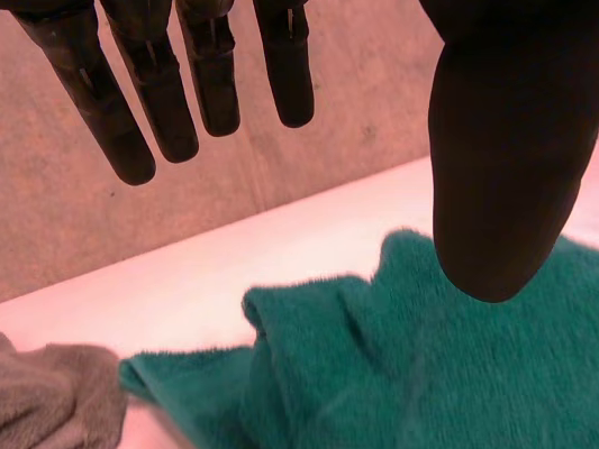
shallower of the point at (372, 153) and the point at (28, 236) ... The point at (28, 236)
farther-by the point at (221, 192) vs the point at (320, 249) ... 182 millimeters
camera depth of the point at (8, 320) ... 545 millimeters
depth reading for the point at (284, 175) ... 719 millimeters
the point at (90, 262) camera depth ... 643 millimeters
